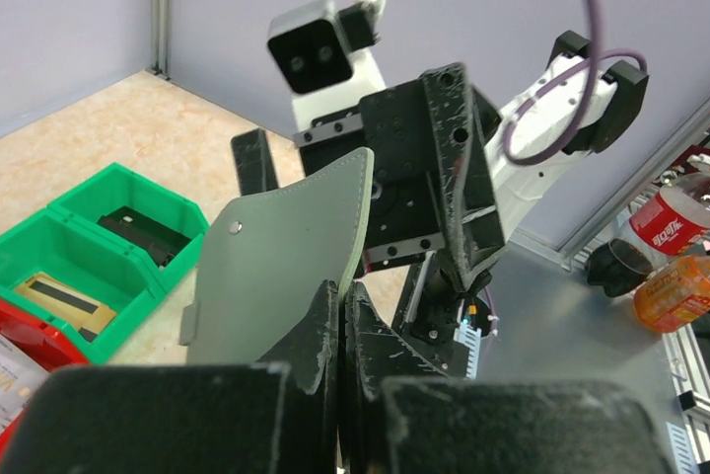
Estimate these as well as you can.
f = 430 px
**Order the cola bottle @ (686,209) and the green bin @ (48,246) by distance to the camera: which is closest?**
the green bin

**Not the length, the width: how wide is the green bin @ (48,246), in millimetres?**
approx. 116 millimetres

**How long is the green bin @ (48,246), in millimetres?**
approx. 184 millimetres

